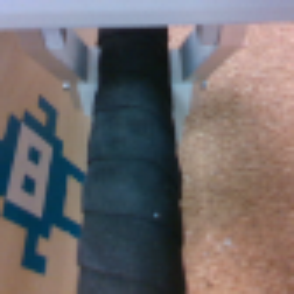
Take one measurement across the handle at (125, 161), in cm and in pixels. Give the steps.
Physical size ≈ 2.8 cm
Endpoints: (89, 161), (176, 161)
Apparent size = 176 - 89 = 87 px
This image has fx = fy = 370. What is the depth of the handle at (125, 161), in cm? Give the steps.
Distance = focal length × physical size / apparent size = 370 × 2.8 / 87 = 11.9 cm
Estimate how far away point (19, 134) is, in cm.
14.0
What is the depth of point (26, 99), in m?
0.146
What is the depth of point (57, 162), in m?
0.162
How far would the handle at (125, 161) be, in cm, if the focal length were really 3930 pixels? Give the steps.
Distance = focal length × physical size / apparent size = 3930 × 2.8 / 87 = 126.5 cm
